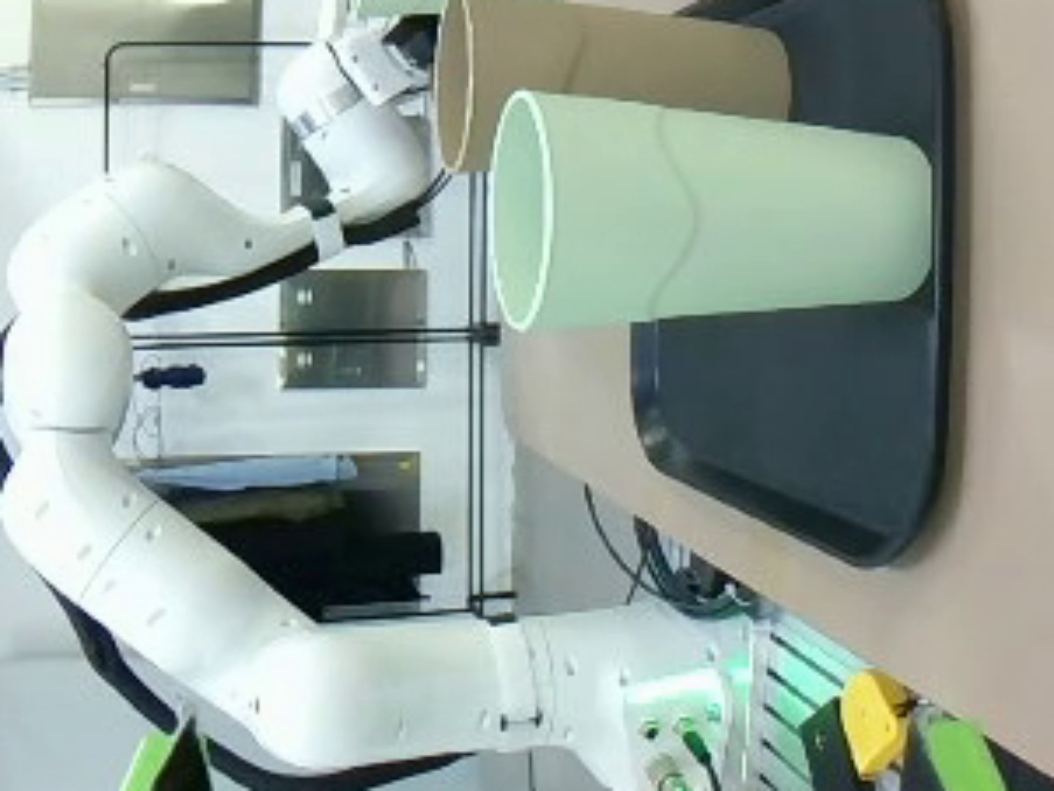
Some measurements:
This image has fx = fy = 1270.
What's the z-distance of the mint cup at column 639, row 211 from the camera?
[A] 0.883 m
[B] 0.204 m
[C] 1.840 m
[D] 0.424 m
[D]

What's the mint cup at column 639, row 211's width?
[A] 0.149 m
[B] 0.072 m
[B]

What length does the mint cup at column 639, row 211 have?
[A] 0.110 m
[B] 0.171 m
[B]

